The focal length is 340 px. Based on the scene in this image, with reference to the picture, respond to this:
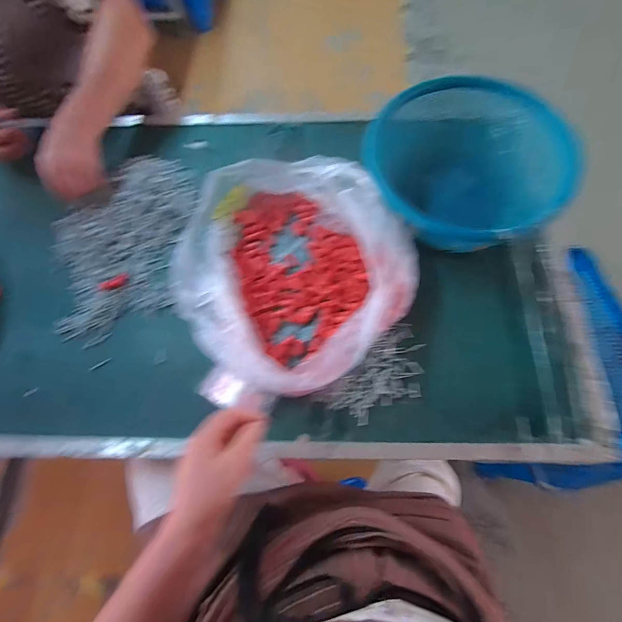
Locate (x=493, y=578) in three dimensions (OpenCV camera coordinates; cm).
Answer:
(54.4, 79.5, 102.4)

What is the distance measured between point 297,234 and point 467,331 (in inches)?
12.04

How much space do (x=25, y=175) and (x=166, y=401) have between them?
0.50 m

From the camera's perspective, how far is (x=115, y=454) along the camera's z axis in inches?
18.60

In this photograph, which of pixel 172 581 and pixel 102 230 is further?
pixel 102 230

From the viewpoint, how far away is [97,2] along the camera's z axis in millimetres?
571

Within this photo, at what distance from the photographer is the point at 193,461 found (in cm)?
33.4

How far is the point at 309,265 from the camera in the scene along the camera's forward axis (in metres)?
0.55

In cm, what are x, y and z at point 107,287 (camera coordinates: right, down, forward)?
(-31.6, -3.6, 53.4)

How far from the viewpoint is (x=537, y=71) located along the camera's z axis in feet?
5.21

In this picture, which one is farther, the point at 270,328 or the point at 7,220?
the point at 7,220

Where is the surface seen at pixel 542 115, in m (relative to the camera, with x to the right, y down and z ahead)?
(0.327, -0.276, 0.486)

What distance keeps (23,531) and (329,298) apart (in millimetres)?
1278

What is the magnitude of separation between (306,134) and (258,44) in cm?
174.7

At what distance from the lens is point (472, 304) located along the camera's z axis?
530 millimetres

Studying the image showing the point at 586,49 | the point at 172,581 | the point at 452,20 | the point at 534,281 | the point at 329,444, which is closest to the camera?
the point at 172,581

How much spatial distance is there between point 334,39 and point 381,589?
2.44 m

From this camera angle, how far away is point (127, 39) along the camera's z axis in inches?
22.73

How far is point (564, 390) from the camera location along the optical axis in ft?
1.55

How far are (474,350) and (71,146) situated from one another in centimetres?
69.7

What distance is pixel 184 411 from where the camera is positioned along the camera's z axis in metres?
0.52

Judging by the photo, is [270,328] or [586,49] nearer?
[270,328]

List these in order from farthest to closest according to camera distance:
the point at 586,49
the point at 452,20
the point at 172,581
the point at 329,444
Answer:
the point at 452,20, the point at 586,49, the point at 329,444, the point at 172,581
